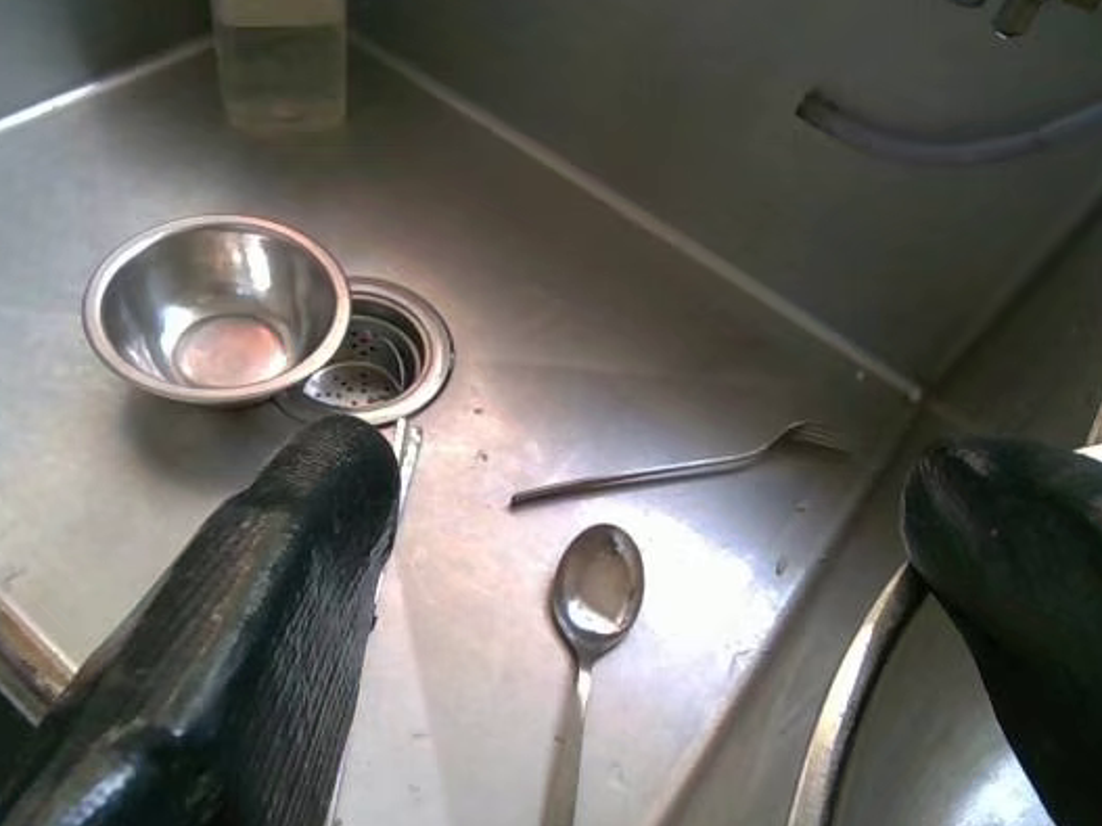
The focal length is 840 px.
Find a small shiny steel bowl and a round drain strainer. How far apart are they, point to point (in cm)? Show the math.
Small shiny steel bowl: at (216, 310), depth ≈ 43.9 cm
Round drain strainer: at (371, 346), depth ≈ 46.3 cm
Gap across the image ≈ 7.8 cm
Depth gap = 46.3 - 43.9 = 2.4 cm
Distance = √(gap across the image² + depth gap²) = √(7.8² + 2.4²) = 8.2 cm
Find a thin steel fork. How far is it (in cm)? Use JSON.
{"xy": [674, 467], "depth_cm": 43.6}
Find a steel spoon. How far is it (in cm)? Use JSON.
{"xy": [586, 643], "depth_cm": 37.3}
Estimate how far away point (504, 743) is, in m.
0.347
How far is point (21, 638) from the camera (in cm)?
13.7
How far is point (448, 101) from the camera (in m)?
0.576
